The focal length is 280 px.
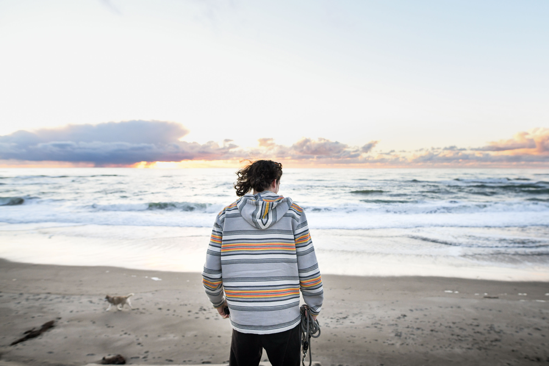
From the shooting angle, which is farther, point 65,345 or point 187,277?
point 187,277

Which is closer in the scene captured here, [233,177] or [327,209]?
[327,209]

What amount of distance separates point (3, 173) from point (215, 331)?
6527cm

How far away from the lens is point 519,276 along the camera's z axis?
17.6ft

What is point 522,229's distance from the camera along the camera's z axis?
10.3 metres

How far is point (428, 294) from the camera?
4492 millimetres

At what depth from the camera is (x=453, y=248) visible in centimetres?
757

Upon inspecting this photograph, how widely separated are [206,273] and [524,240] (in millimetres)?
10514

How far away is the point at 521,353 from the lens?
284 centimetres

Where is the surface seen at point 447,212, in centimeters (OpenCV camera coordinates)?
(957, 165, 1534)

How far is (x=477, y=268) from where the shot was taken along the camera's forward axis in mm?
5922

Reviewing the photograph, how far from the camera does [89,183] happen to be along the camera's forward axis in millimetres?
30891

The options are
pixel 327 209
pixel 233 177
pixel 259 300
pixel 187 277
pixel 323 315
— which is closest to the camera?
pixel 259 300

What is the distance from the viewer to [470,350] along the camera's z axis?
2895mm

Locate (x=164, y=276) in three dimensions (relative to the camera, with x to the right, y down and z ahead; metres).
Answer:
(-2.10, 1.78, 5.27)

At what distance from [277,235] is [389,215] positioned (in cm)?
1448

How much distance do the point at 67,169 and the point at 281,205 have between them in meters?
90.5

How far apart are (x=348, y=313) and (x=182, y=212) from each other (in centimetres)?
1382

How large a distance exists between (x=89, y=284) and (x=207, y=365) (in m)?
3.52

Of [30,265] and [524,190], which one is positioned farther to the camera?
[524,190]

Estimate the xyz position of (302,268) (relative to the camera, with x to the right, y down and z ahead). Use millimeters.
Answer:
(155, 471, 1535)

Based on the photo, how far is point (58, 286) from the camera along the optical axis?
15.2ft

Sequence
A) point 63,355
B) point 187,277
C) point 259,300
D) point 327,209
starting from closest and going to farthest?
point 259,300
point 63,355
point 187,277
point 327,209
